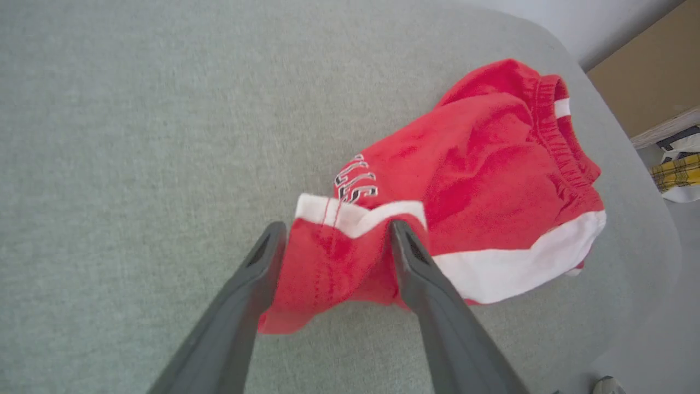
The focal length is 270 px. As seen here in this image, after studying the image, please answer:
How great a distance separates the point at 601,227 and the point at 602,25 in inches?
35.64

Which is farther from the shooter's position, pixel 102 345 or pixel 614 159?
pixel 614 159

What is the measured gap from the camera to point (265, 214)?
0.16m

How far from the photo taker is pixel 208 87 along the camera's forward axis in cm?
17.9

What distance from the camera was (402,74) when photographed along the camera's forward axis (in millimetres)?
250

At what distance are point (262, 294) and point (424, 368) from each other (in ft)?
0.47

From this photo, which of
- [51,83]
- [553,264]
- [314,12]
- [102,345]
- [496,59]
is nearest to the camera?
[102,345]

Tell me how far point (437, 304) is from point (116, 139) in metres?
0.18

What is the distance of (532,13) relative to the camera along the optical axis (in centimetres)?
62.4

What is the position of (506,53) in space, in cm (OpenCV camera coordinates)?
(21.2, -18.3, 35.2)

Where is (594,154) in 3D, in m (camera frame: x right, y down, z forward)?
(0.315, -0.047, 0.332)

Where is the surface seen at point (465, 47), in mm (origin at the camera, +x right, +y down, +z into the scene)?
(141, -172, 319)

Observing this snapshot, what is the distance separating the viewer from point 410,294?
81 mm

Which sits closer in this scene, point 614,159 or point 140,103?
point 140,103

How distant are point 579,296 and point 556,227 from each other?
10.0 cm

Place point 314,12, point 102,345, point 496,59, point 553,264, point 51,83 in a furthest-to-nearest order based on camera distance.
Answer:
point 496,59
point 314,12
point 553,264
point 51,83
point 102,345

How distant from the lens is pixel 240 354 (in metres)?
0.06

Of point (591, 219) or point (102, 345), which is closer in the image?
point (102, 345)

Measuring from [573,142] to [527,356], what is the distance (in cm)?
18.4

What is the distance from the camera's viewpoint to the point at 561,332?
216 mm

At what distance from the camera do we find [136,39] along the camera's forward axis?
17.8cm

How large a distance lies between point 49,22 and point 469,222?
309 mm

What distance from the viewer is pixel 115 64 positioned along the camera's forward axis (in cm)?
16.6
